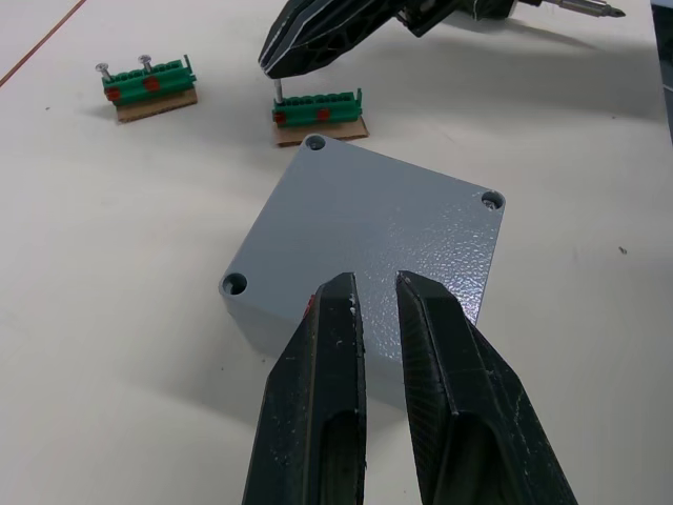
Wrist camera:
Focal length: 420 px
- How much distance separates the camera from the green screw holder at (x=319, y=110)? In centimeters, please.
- 21.7 centimeters
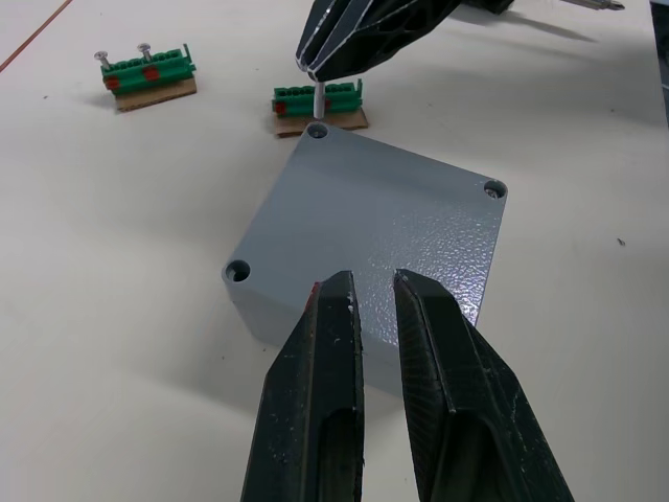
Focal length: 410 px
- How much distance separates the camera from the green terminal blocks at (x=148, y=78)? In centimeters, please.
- 22.0 centimeters
